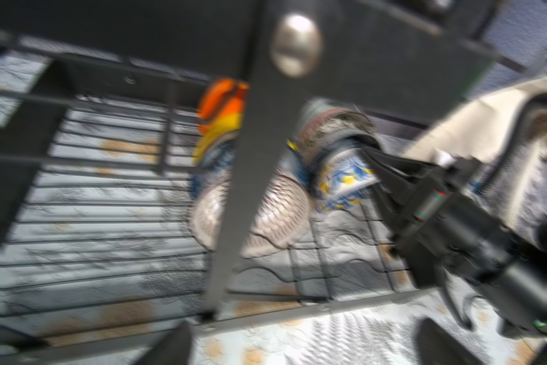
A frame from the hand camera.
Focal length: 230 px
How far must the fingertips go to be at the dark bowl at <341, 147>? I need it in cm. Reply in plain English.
The dark bowl at <341, 147> is 20.4 cm away.

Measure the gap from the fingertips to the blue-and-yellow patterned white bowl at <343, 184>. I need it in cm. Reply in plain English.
It measures 15.6 cm.

